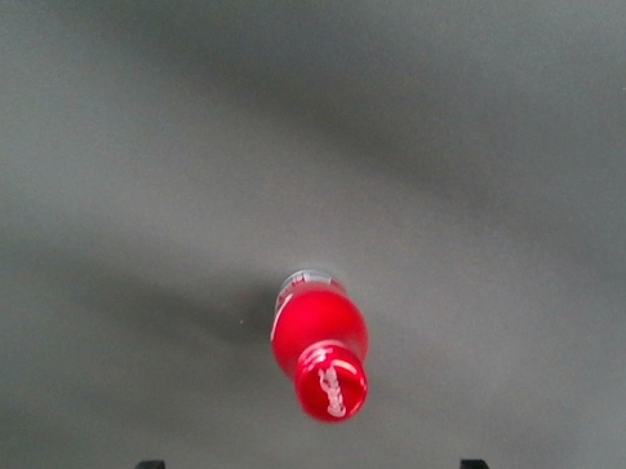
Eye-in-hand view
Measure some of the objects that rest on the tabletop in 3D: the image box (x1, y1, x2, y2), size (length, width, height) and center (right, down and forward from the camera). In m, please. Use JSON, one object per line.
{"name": "red plastic bottle", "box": [271, 270, 369, 421], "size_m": [0.045, 0.037, 0.182], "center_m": [0.000, 0.047, 0.272]}

